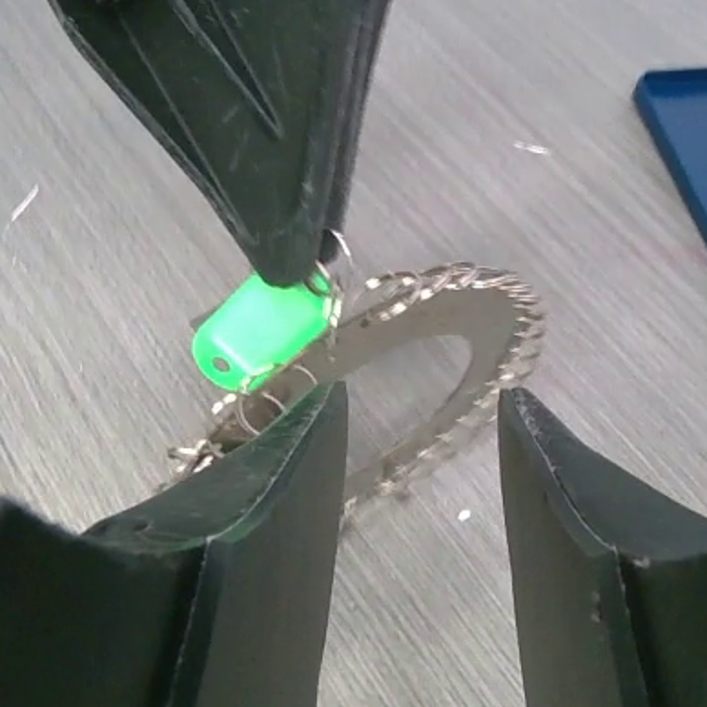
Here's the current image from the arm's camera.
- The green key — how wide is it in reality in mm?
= 23
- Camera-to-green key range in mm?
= 182
